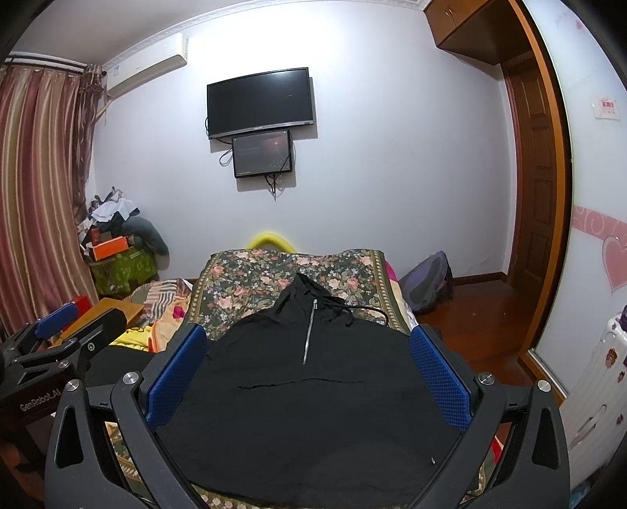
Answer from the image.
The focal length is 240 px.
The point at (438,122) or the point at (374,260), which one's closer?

point at (374,260)

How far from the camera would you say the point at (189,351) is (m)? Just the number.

0.09

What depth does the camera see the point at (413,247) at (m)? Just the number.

1.69

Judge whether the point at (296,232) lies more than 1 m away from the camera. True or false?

True

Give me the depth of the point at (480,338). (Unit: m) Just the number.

1.13

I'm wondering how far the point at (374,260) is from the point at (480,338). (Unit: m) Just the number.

0.93

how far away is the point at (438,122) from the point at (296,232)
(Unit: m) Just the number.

1.36

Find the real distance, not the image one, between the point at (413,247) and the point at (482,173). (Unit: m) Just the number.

0.89

